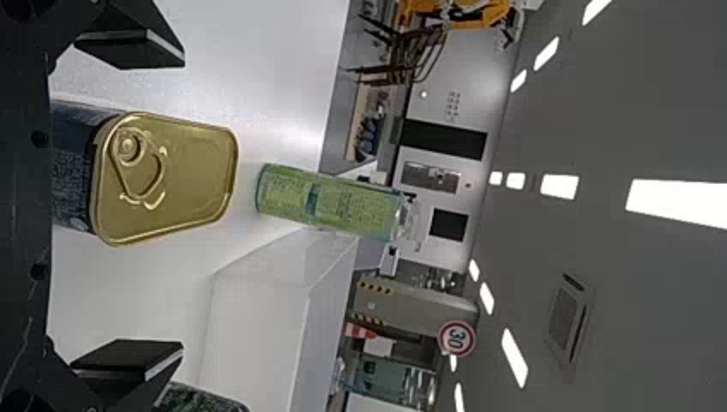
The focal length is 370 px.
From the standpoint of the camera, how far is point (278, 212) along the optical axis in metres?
0.384

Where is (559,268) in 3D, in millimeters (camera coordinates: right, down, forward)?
(2340, 765, 4410)

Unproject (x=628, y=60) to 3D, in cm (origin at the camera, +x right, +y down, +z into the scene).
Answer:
(280.8, -152.7, 390.0)

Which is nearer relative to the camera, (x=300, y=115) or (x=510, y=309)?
(x=300, y=115)

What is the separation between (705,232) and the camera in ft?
7.521

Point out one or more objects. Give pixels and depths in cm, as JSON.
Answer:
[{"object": "can", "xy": [172, 175], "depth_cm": 17.4}]

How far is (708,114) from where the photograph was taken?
8.294 ft

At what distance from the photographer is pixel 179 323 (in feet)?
0.970

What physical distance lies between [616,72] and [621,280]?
2432 mm

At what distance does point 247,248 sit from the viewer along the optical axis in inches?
15.63

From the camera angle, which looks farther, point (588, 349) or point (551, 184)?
point (551, 184)

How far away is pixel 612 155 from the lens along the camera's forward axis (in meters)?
3.735

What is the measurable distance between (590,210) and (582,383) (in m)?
1.745

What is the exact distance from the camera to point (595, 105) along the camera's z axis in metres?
4.477

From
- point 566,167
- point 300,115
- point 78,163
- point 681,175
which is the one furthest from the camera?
point 566,167

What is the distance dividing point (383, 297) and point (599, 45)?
624.0 cm

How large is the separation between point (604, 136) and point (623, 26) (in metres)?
1.357

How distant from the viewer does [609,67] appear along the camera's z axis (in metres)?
4.332
